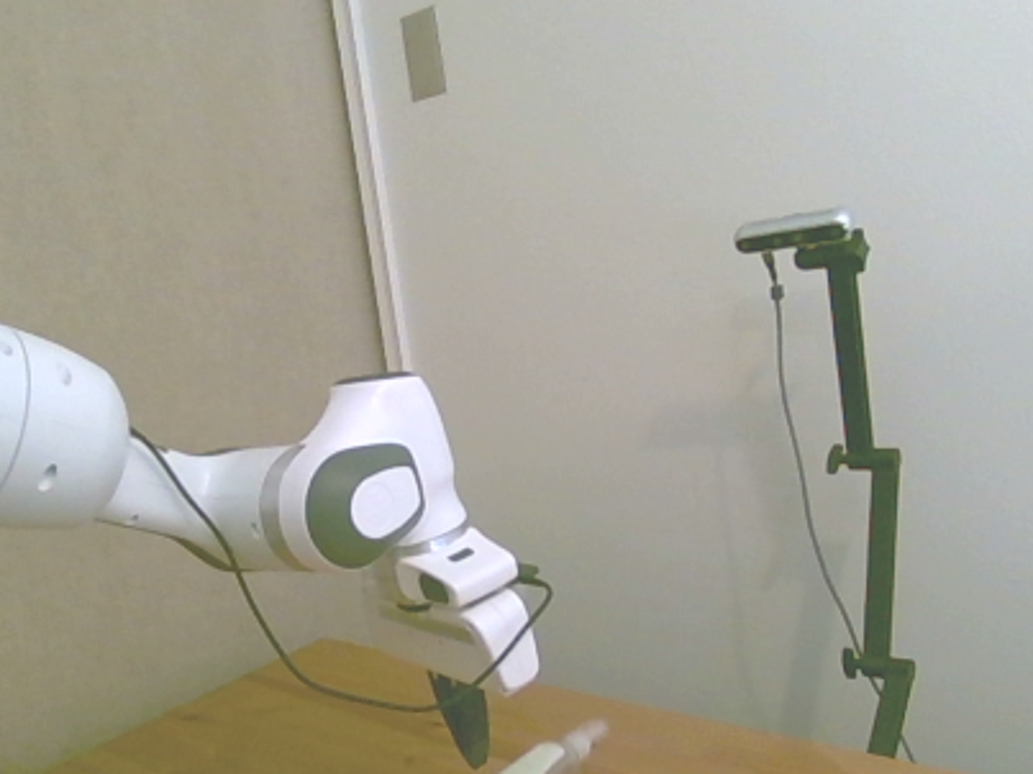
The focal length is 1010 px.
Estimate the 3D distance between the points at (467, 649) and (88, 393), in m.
0.364
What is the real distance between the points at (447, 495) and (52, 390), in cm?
33.7
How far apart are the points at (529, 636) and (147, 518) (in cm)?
29.4
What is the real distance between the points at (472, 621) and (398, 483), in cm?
12.0
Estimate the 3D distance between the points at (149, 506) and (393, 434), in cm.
18.0
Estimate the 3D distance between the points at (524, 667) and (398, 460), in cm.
18.7
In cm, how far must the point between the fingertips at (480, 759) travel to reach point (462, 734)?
3.5
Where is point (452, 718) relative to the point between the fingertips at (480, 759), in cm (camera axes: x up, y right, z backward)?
3.8, -2.4, 1.3
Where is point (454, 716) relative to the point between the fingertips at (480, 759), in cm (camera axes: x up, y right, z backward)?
4.2, -2.2, 1.9
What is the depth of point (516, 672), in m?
0.769
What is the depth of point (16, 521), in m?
0.543
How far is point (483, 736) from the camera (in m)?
0.870
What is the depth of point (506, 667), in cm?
76.3
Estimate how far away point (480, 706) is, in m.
0.858
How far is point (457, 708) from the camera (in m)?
0.857
